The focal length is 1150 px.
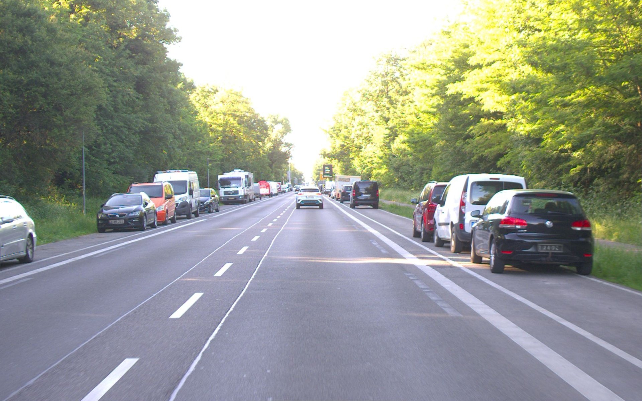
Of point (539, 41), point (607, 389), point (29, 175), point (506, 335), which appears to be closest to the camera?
point (607, 389)

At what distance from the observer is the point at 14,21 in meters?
50.5

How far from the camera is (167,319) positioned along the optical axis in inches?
499

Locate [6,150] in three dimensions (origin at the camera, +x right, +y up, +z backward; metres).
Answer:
(-13.63, 1.97, -49.98)

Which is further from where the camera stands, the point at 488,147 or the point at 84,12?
the point at 84,12

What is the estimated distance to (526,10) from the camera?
52.9m

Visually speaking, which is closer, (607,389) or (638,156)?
(607,389)

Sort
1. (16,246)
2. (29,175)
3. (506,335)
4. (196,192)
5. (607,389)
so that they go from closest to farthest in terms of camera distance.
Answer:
(607,389) → (506,335) → (16,246) → (29,175) → (196,192)

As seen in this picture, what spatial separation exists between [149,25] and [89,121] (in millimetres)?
26392

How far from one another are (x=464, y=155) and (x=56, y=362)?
6108 cm

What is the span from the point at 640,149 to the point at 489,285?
78.3 feet

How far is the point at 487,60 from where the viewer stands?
61615mm

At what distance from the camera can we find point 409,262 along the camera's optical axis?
72.0 ft

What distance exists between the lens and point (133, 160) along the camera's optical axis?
7344 cm

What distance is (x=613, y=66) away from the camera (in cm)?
4196

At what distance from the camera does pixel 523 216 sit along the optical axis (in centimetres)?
1940

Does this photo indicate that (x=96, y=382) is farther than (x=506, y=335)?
No

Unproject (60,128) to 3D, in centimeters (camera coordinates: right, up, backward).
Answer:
(-1189, 312, -5269)

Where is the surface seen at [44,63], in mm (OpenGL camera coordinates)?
(-12212, 5859, -50973)

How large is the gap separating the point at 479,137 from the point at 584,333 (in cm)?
5161

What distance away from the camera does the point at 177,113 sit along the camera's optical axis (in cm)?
7925

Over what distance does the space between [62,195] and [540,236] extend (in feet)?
156

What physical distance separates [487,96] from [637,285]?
4474cm
